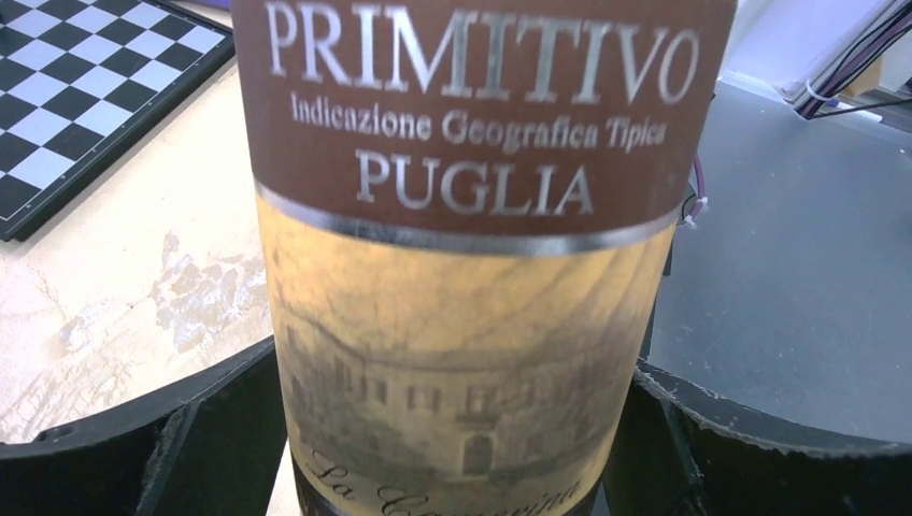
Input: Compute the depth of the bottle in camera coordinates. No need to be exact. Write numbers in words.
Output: forty-nine millimetres
